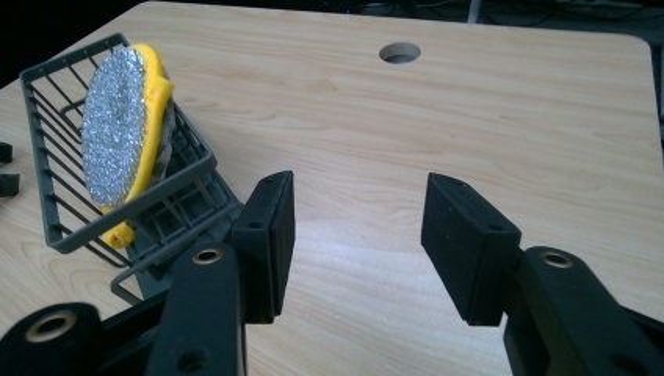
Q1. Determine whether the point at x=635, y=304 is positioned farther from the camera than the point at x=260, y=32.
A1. no

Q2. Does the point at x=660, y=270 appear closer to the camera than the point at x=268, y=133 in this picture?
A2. yes

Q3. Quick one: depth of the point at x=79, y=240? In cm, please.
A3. about 16.8 centimeters

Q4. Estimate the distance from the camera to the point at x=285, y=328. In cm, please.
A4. about 22.4 centimeters

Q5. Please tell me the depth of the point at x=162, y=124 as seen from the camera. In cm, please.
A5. about 20.4 centimeters

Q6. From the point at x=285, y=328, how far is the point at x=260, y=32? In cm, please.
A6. about 43.3 centimeters

